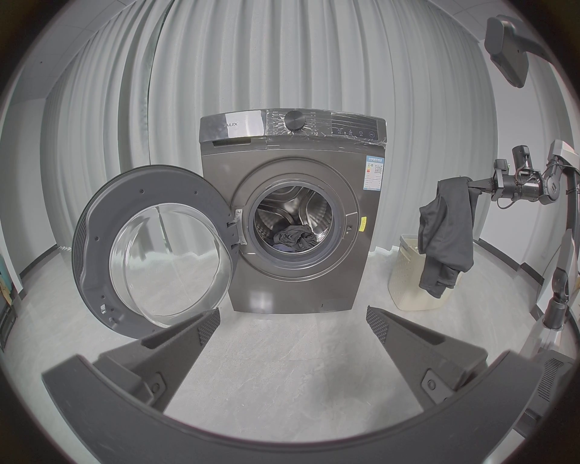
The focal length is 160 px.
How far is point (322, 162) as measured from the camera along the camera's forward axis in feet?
1.484

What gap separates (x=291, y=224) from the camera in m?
0.840

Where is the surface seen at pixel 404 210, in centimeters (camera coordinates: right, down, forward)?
(99.6, -18.1, 116.1)

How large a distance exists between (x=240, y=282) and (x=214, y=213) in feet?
1.155

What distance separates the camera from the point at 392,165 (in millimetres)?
1023

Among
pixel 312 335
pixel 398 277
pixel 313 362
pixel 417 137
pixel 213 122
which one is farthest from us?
pixel 417 137

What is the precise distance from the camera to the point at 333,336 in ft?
2.014

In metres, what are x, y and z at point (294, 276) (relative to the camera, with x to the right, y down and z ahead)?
(0.018, 0.184, 0.625)

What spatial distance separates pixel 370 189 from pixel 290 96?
0.816 meters

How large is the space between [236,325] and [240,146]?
2.487 ft

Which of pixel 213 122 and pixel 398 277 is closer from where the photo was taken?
pixel 213 122

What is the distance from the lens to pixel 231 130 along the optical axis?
398mm

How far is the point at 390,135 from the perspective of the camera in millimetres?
872

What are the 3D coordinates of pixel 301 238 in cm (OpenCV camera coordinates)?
(5.2, 3.4, 69.9)

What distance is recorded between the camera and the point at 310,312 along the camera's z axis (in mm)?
720

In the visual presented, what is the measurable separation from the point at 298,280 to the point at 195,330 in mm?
587

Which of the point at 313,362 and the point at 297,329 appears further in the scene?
the point at 297,329

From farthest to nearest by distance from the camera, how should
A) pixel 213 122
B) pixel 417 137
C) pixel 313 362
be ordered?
1. pixel 417 137
2. pixel 313 362
3. pixel 213 122

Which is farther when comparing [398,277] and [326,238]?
[398,277]

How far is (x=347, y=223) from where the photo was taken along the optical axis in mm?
541

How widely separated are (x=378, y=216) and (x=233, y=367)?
1315mm

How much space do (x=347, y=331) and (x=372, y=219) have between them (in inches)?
20.65

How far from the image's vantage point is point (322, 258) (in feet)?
1.951
